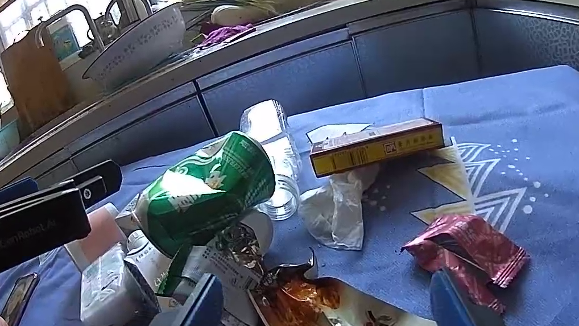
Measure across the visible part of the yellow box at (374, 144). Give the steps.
Physical size ≈ 12.3 cm
Opposite edges: (310, 161), (441, 128)
Apparent size = sqrt((441 - 310)^2 + (161 - 128)^2) = 135 px
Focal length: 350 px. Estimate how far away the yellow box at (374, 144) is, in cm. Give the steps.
Distance from the camera = focal length * physical size / apparent size = 350 * 12.3 / 135 = 31.9 cm
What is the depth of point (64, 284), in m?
0.355
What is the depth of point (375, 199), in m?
0.316
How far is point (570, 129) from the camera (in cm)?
28.5
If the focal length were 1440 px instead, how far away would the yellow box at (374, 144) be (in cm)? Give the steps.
Distance from the camera = focal length * physical size / apparent size = 1440 * 12.3 / 135 = 131.2 cm
